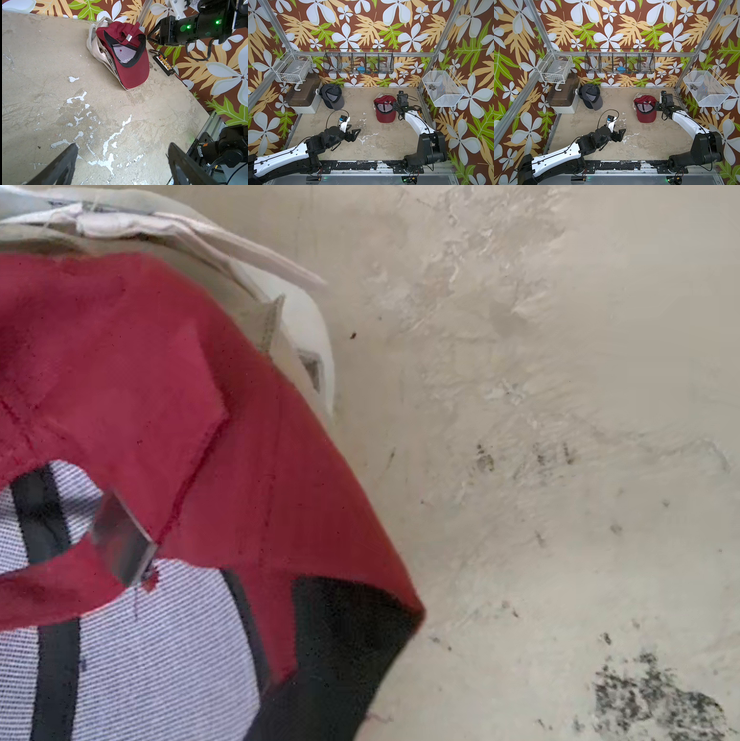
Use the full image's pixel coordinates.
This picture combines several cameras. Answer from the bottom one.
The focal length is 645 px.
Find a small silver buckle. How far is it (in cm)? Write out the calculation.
Location: (126, 532)
Edge pixels: (95, 512), (147, 574)
Apparent size = sqrt((147 - 95)^2 + (574 - 512)^2) = 81 px
Actual size: about 2.0 cm
Depth = focal length * actual size / apparent size = 645 * 2.0 / 81 = 15.9 cm
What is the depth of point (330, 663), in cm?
12.9
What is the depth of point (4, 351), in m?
0.16
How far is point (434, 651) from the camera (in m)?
0.24
